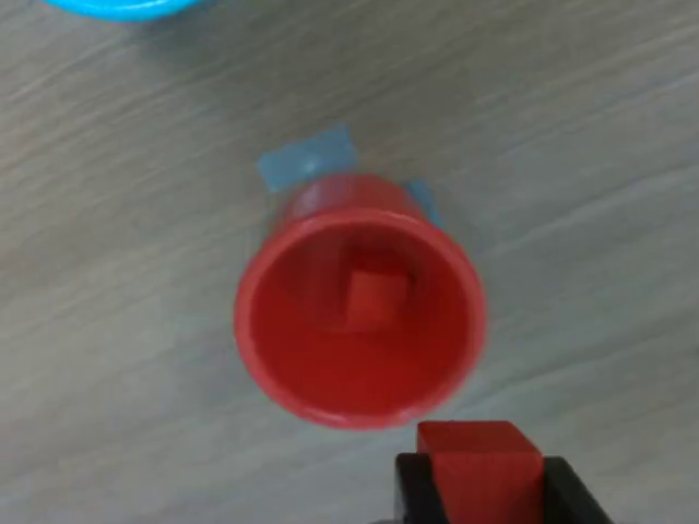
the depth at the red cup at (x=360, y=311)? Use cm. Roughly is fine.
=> 31cm.
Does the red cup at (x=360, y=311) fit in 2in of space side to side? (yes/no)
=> No
